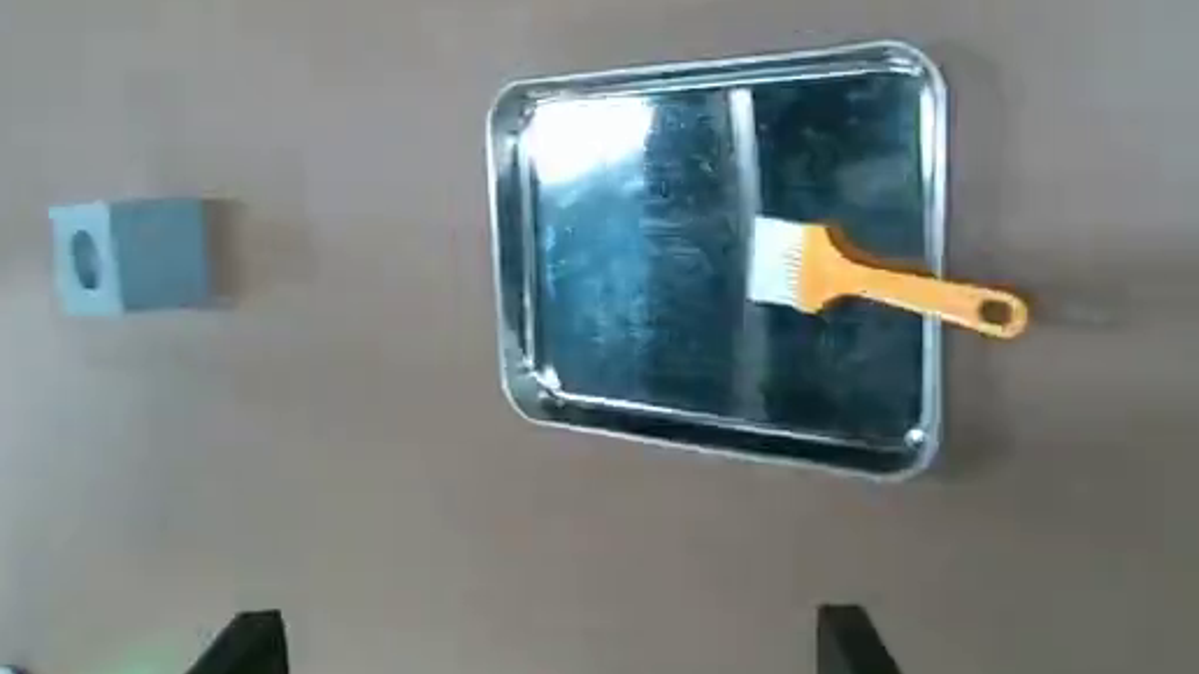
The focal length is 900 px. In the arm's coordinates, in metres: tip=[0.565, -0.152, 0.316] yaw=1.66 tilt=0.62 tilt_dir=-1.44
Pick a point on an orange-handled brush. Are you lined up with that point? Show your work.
Orange-handled brush: at (805, 270)
Where the gripper would land if lowered straight down: (994, 334)
Offset right in the image ≈ -0.089 m
Offset up in the image ≈ 0.025 m
Image right, in the arm's axes = (cos(yaw), sin(yaw)) = (cos(1.66), sin(1.66)) = (-0.089, 0.996)
Image up, in the arm's axes = (-sin(yaw), cos(yaw)) = (-0.996, -0.089)
Move = offset right × image right + offset up × image up = -0.089 × (-0.089, 0.996) + 0.025 × (-0.996, -0.089) = (-0.017, -0.091) m
New position = tip + move = (0.565, -0.152) + (-0.017, -0.091) = (0.548, -0.243) m
Length of the move = √((-0.017)² + (-0.091)²) = 0.093 m
Lined up (within 0.02 m)? 0.093 ≥ 0.02, so no
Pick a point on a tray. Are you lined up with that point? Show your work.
Tray: at (635, 175)
Where the gripper would land if lowered straight down: (994, 334)
Offset right in the image ≈ -0.193 m
Offset up in the image ≈ 0.073 m
Image right, in the arm's axes = (cos(yaw), sin(yaw)) = (cos(1.66), sin(1.66)) = (-0.089, 0.996)
Image up, in the arm's axes = (-sin(yaw), cos(yaw)) = (-0.996, -0.089)
Move = offset right × image right + offset up × image up = -0.193 × (-0.089, 0.996) + 0.073 × (-0.996, -0.089) = (-0.056, -0.199) m
New position = tip + move = (0.565, -0.152) + (-0.056, -0.199) = (0.509, -0.351) m
Length of the move = √((-0.056)² + (-0.199)²) = 0.207 m
Lined up (within 0.02 m)? 0.207 ≥ 0.02, so no
